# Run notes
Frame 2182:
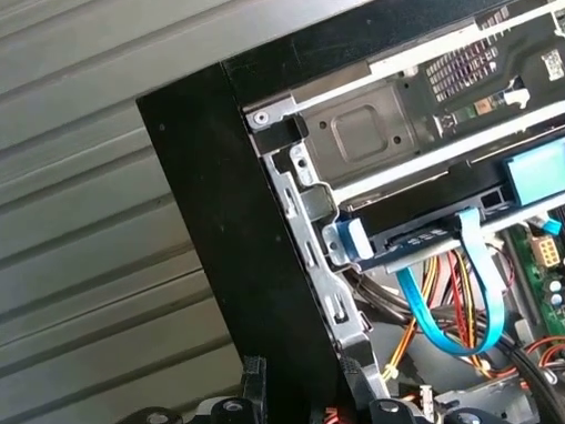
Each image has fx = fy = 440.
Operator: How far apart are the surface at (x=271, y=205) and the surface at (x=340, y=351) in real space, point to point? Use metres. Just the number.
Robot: 0.063
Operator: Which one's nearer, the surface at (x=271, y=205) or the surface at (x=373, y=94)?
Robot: surface at (x=271, y=205)
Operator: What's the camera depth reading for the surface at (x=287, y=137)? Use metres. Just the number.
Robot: 0.167
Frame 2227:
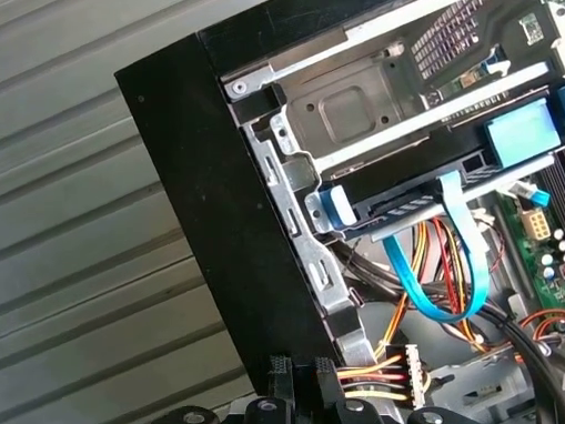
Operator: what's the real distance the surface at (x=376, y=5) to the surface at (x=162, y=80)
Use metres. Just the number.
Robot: 0.084
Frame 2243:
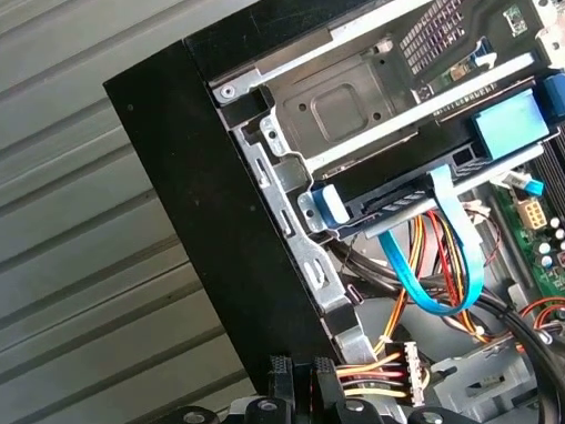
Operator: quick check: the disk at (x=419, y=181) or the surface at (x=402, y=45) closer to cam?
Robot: disk at (x=419, y=181)
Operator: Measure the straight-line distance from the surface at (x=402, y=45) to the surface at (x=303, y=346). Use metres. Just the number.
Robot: 0.233
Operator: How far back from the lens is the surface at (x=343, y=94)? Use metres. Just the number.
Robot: 0.334
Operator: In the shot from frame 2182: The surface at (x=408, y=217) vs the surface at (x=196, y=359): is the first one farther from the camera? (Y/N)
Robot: N
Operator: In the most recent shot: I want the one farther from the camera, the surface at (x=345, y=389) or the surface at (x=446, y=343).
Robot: surface at (x=446, y=343)
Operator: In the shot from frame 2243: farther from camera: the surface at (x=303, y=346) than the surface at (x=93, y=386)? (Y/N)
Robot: N
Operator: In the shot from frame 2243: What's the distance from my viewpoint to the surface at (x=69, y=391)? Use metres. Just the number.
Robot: 0.347
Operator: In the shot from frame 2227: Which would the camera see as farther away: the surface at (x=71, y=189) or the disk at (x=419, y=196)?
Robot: surface at (x=71, y=189)
